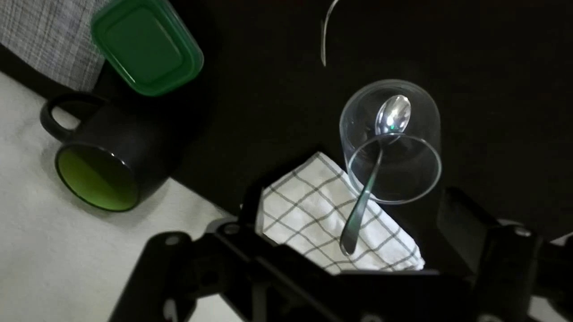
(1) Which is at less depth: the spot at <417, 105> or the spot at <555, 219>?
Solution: The spot at <417, 105>
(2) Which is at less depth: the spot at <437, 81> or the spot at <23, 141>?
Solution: The spot at <437, 81>
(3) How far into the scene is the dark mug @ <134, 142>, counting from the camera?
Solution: 32 centimeters
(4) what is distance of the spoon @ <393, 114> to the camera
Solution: 32 centimeters
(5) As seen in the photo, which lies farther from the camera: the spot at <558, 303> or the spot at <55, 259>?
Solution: The spot at <55, 259>
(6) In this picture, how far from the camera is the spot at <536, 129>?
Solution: 32 centimeters
